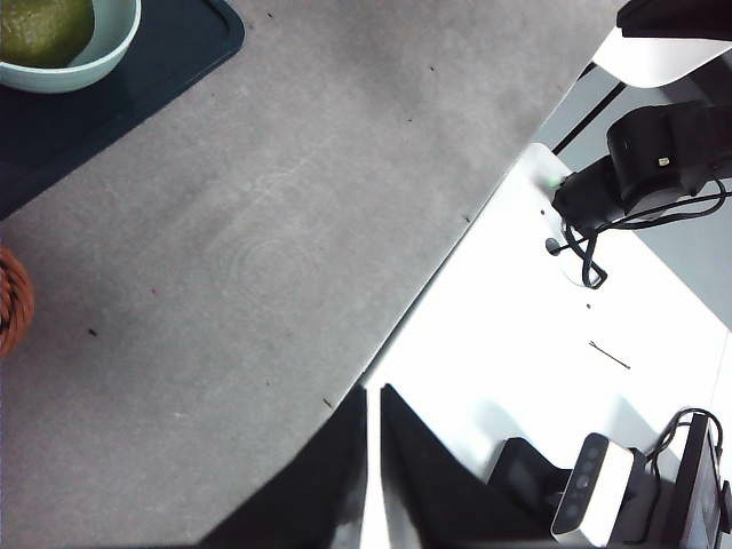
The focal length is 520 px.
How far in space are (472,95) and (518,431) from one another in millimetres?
337

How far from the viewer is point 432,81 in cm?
52.3

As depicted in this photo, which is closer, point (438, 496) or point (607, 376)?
point (438, 496)

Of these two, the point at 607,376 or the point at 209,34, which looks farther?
the point at 607,376

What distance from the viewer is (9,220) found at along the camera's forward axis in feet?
1.04

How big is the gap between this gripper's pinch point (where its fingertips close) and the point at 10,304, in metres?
0.22

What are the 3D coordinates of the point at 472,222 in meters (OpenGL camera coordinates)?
(0.093, 0.050, -0.490)

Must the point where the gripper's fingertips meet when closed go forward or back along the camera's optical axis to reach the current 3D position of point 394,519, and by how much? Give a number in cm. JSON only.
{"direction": "back", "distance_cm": 2.2}

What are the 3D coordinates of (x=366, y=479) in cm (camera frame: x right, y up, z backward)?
(-0.2, -4.5, -11.5)

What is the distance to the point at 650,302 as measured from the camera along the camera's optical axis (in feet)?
1.87

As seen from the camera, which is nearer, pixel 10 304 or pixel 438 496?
pixel 438 496

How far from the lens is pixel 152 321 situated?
0.34 m

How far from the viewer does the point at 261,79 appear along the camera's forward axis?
431mm

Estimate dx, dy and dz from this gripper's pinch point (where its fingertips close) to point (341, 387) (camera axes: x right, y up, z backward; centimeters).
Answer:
(-2.5, -5.3, -25.9)

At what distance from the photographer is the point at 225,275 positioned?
36.8cm

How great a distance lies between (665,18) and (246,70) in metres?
0.31

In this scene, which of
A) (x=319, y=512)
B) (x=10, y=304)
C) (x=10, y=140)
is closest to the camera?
(x=319, y=512)

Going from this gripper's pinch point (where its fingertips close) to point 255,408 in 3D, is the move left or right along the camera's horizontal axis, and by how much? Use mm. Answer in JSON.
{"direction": "left", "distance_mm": 81}

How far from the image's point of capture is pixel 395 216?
1.482 ft

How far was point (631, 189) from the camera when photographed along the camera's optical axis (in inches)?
17.62

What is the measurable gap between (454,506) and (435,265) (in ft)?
1.26

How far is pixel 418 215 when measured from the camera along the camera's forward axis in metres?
0.46

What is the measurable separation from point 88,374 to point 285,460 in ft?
0.44

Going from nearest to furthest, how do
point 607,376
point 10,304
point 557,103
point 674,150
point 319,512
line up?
point 319,512 < point 10,304 < point 674,150 < point 607,376 < point 557,103

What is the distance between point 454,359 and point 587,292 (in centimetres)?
18.6

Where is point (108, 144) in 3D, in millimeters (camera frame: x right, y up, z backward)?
(-182, 89, -357)

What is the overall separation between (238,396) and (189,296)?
7.5 cm
